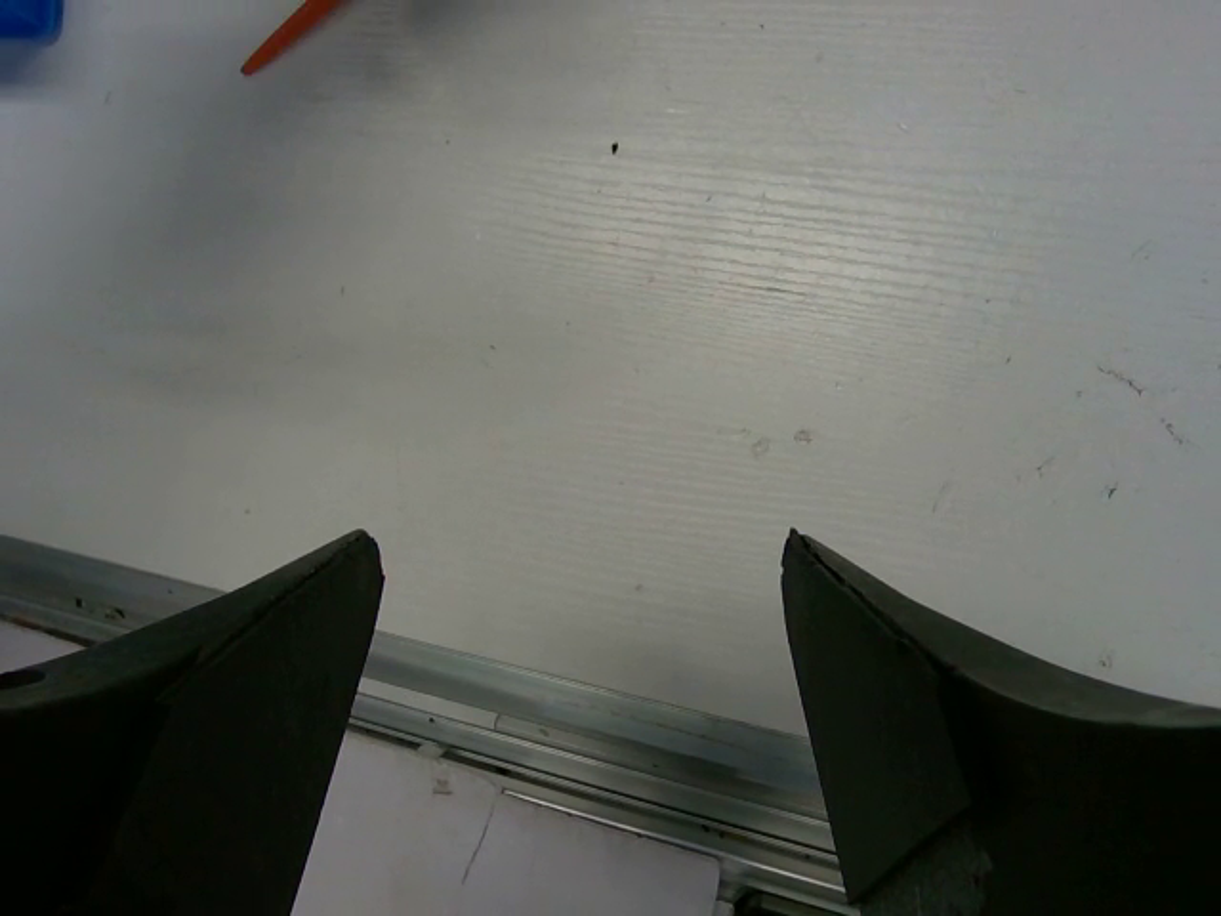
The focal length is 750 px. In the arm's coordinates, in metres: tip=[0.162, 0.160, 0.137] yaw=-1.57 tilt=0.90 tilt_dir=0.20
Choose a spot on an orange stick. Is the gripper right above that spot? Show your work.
Orange stick: at (264, 58)
Going straight down, the gripper lands at: (678, 511)
Gap right in the picture ≈ -0.172 m
Gap up in the picture ≈ 0.182 m
Picture right, in the arm's axes = (cos(yaw), sin(yaw)) = (cos(-1.57), sin(-1.57)) = (0.001, -1.000)
Picture up, in the arm's axes = (-sin(yaw), cos(yaw)) = (1.000, 0.001)
Move = gap right × picture right + gap up × picture up = -0.172 × (0.001, -1.000) + 0.182 × (1.000, 0.001) = (0.182, 0.172) m
Target = tip + move = (0.162, 0.160) + (0.182, 0.172) = (0.344, 0.332) m
Length of the move = √(0.182² + 0.172²) = 0.250 m
Lined up (within 0.02 m)? 0.250 ≥ 0.02, so no
